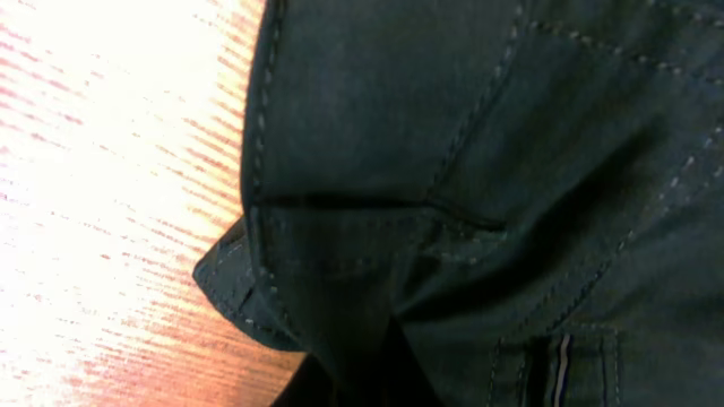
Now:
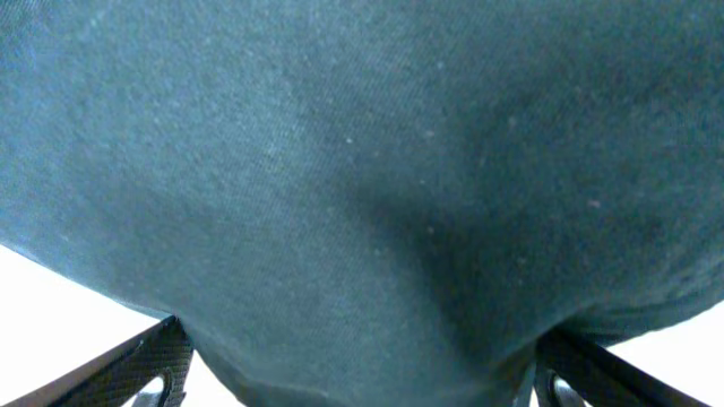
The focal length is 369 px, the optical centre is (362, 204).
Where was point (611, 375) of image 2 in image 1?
on the gripper
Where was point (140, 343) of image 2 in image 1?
on the gripper
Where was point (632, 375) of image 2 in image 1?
on the gripper
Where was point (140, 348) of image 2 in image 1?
on the gripper
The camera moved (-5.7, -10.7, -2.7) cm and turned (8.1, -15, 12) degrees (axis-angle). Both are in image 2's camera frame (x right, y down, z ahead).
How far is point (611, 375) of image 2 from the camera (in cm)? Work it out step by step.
Match in image 1: it moves with the camera, so can't triangulate
Estimated depth ≈ 6.4 cm
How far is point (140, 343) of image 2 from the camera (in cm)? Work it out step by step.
Match in image 1: it moves with the camera, so can't triangulate
Estimated depth ≈ 7.6 cm
